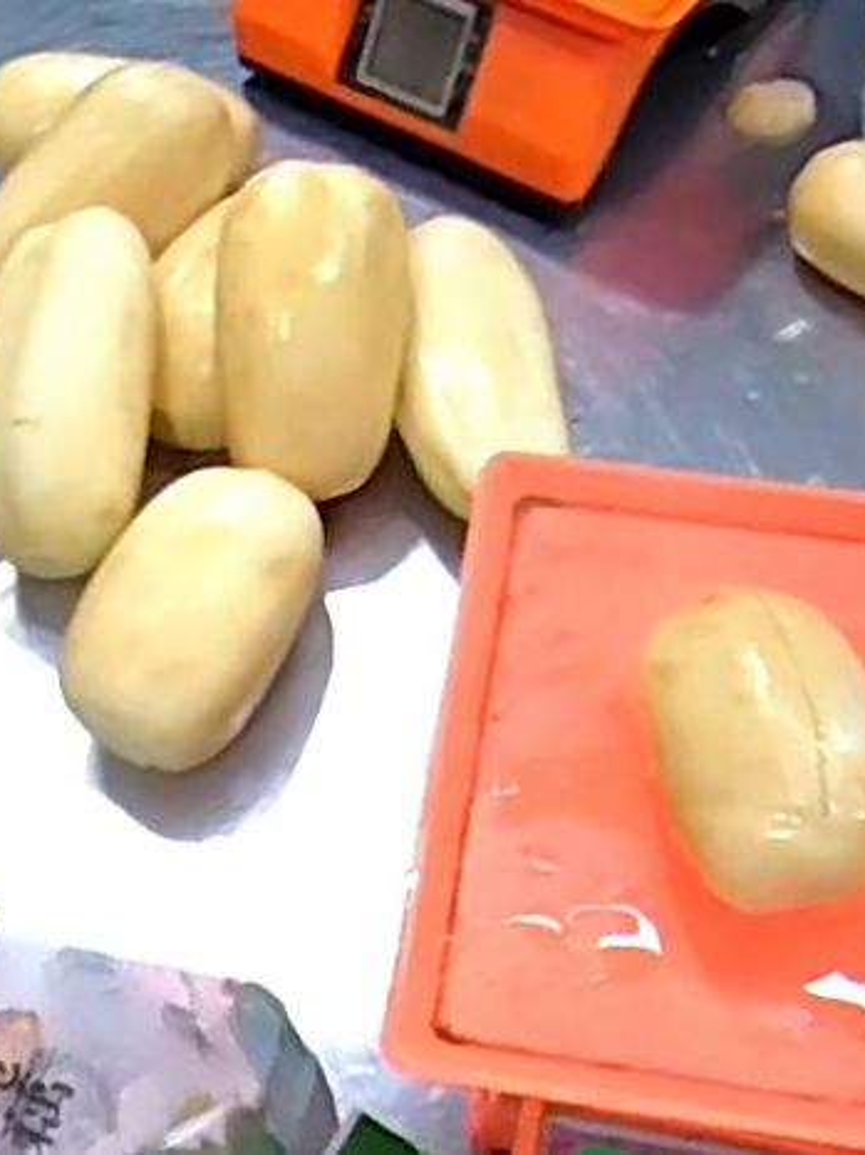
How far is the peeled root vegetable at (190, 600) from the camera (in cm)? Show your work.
Edges: (267, 471), (112, 756)
Actual size: about 13.7 cm
Apparent size = sqrt((267 - 112)^2 + (756 - 471)^2) = 324 px
Focal length: about 1490 px
Distance = focal length * actual size / apparent size = 1490 * 13.7 / 324 = 63.0 cm
